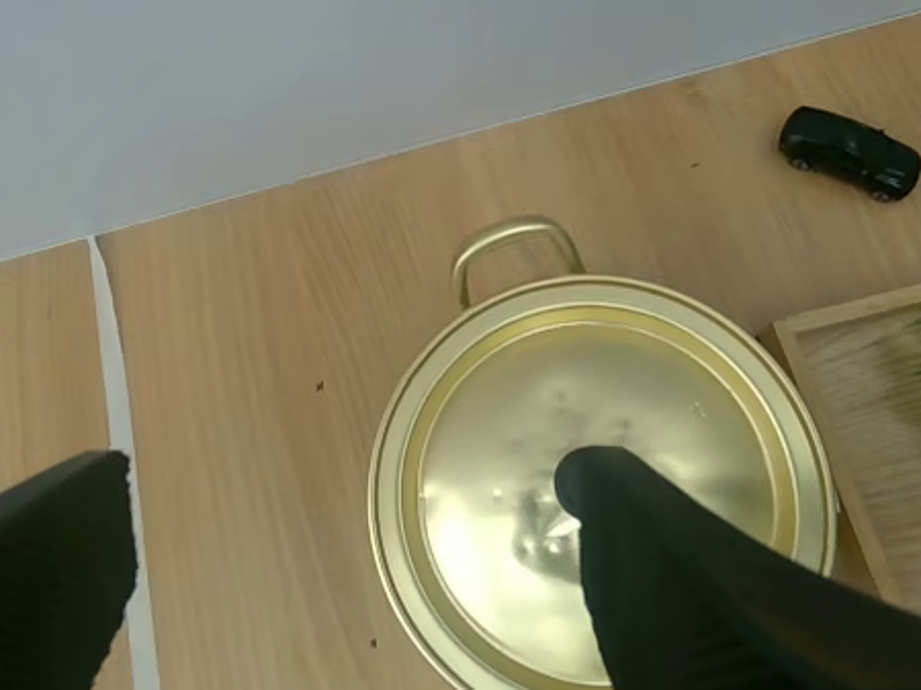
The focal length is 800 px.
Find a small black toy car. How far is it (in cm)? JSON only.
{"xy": [831, 144], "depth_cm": 38.9}
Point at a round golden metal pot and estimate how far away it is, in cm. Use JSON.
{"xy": [578, 359], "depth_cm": 32.0}
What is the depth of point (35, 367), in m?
0.424
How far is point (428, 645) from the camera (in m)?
0.286
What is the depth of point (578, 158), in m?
0.428
